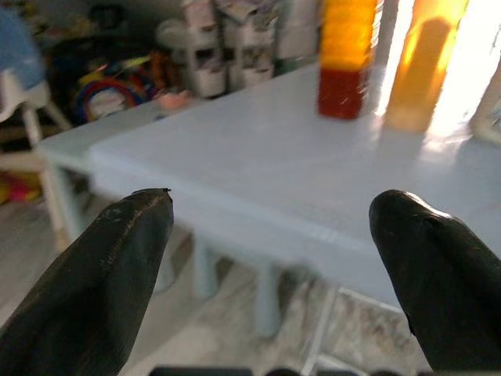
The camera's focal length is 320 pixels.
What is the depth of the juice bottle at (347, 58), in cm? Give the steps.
Actual size ≈ 5.7 cm
Edges: (319, 56), (368, 60)
Apparent size = √((368 - 319)² + (60 - 56)²) = 49 px
Depth = focal length × actual size / apparent size = 320 × 5.7 / 49 = 37.2 cm
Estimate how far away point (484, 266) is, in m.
0.062
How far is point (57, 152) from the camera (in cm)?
98.0
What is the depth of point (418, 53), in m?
0.334
